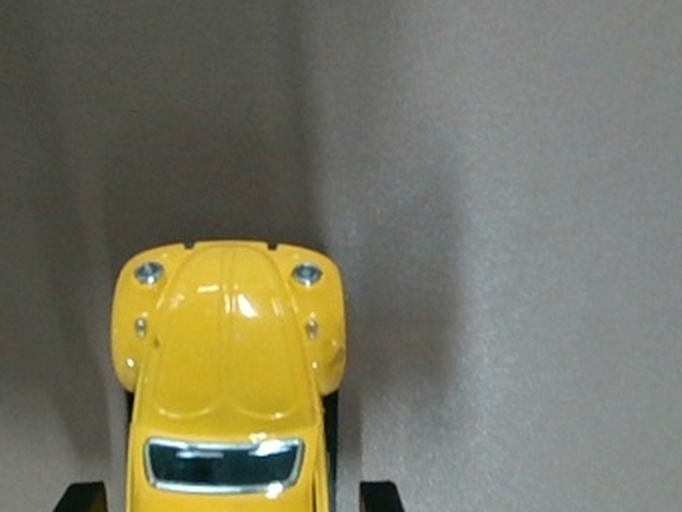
Q: In terms of distance to the camera, which is greater: the surface at (x=255, y=387) or the surface at (x=417, y=235)? Tell me briefly.
A: Probably the surface at (x=417, y=235).
Q: I want to know how far the car at (x=225, y=453) is from the camera. Tell me briefly.
A: 4.9 in, roughly.
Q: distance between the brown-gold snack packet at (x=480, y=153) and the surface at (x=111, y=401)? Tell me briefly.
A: This photo doesn't show any brown-gold snack packet.
Q: How far off is the surface at (x=471, y=425) from the surface at (x=449, y=399)? Tell me briefly.
A: I'd say 0.3 in.
